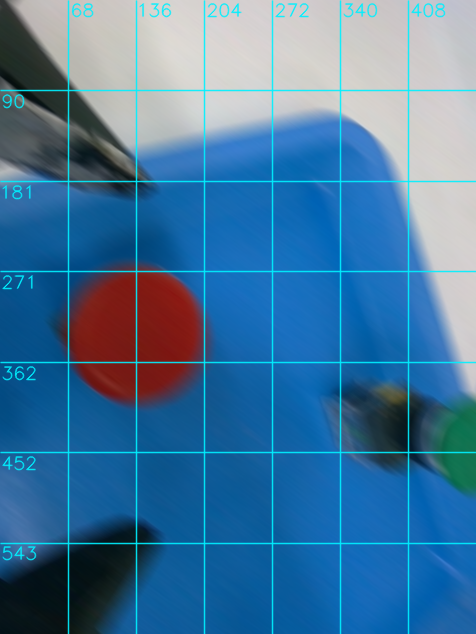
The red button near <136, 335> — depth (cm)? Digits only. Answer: 11.0
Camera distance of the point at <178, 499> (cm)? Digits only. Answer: 18.7
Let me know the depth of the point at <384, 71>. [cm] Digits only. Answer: 26.8
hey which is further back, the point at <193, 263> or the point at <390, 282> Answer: point at <390, 282>
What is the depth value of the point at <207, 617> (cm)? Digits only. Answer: 19.0
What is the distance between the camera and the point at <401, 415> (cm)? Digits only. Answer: 18.7
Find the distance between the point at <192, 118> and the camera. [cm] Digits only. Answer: 20.5
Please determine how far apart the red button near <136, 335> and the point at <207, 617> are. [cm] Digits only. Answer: 16.0
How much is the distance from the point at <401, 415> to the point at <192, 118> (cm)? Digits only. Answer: 18.1
